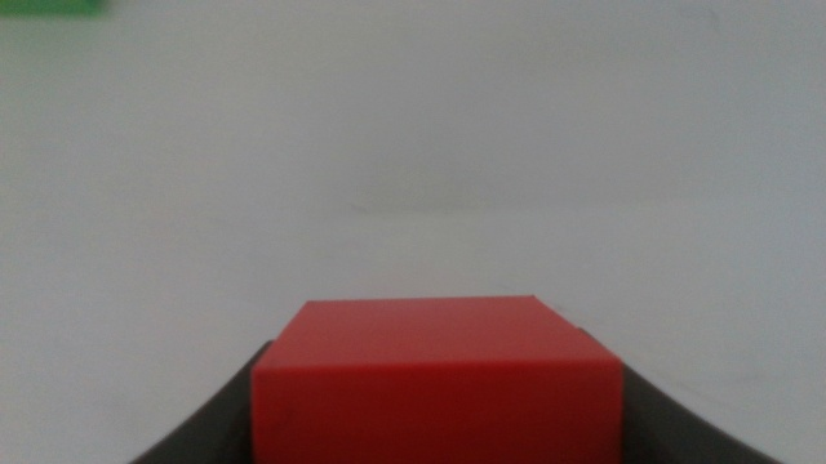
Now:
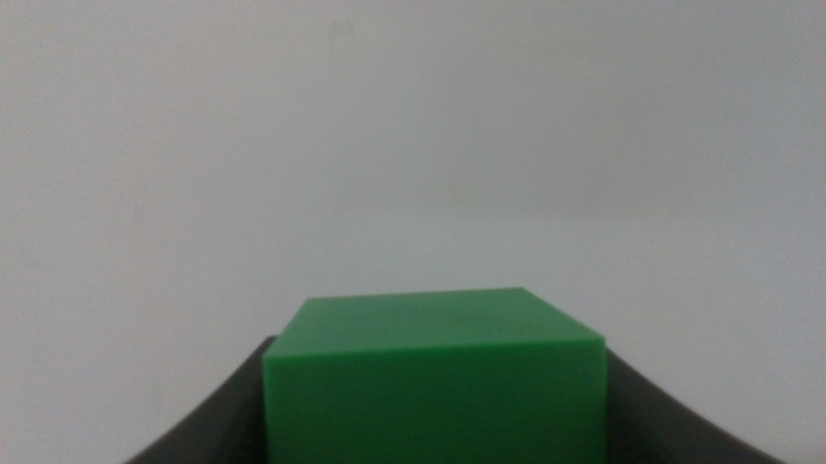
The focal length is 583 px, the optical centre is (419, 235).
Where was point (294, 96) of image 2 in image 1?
out of view
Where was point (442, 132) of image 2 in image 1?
out of view
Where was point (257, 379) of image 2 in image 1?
on the gripper
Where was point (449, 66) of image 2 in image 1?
out of view
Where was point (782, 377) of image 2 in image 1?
[479, 122]
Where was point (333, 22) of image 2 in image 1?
out of view
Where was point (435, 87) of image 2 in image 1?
out of view
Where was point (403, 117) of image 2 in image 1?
out of view
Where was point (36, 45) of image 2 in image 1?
out of view
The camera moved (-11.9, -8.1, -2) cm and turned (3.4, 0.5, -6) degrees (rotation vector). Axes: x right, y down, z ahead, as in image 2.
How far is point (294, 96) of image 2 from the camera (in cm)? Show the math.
In image 1: out of view, so can't triangulate
Depth by eye ≈ 22.2 cm
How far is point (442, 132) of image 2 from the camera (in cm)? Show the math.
In image 1: out of view, so can't triangulate
Depth by eye ≈ 22.6 cm
